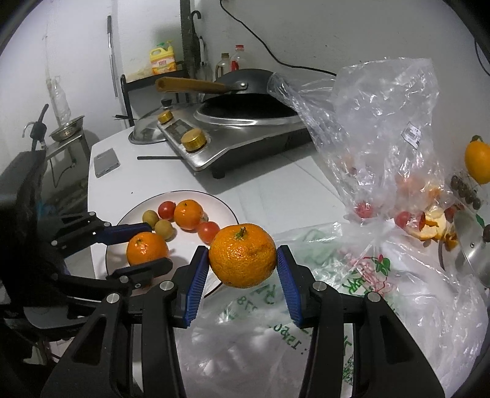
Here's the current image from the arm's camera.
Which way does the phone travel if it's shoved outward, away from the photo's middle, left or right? Left
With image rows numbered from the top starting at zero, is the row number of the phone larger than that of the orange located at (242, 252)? No
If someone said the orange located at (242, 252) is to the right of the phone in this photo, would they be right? Yes
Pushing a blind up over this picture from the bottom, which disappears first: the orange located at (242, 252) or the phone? The orange
